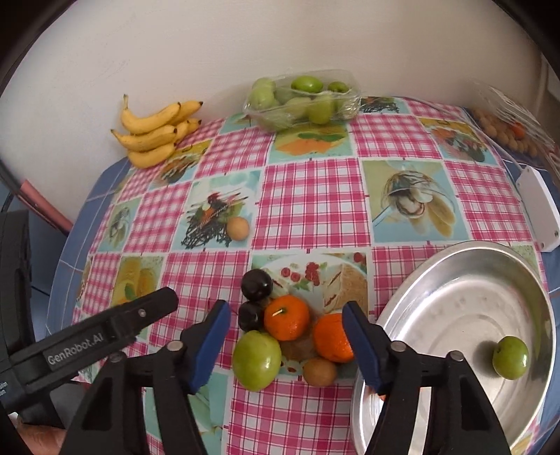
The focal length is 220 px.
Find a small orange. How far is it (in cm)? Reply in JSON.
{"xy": [286, 316], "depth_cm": 15.9}
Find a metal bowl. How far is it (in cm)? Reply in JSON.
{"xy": [454, 288], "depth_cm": 15.1}
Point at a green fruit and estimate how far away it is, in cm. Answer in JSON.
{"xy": [257, 354], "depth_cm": 14.6}
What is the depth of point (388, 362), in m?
0.07
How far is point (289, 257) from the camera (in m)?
0.21
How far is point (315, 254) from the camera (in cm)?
20.8
